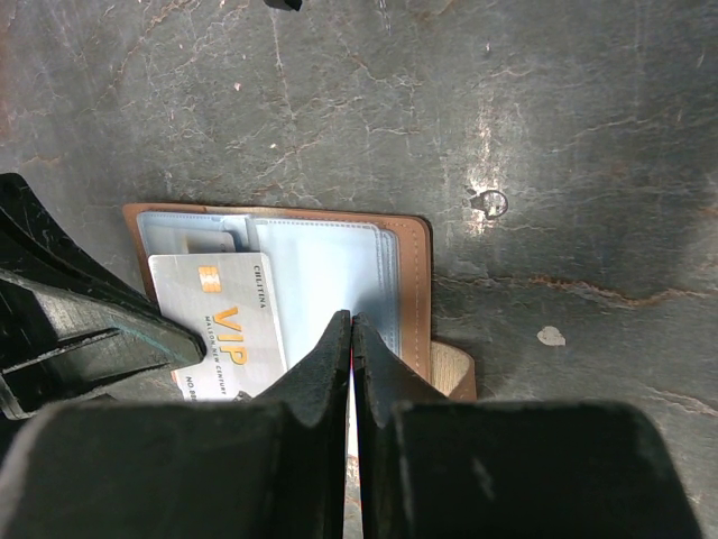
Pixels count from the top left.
Between the spot at (x=434, y=299) and the spot at (x=600, y=222), the object deeper in the scene is the spot at (x=434, y=299).
In this image, the depth of the card holder at pixel (x=417, y=281) is roughly 141 mm.
The camera sees the credit card at pixel (x=230, y=309) at a depth of 183 mm.
The range from the camera to the spot at (x=427, y=276) is 139 mm.
From the camera's viewpoint, the closer of the spot at (x=101, y=293) and the spot at (x=692, y=98) is the spot at (x=692, y=98).
Given the spot at (x=386, y=102) and the desk at pixel (x=561, y=135), the farther one from the lens is the spot at (x=386, y=102).
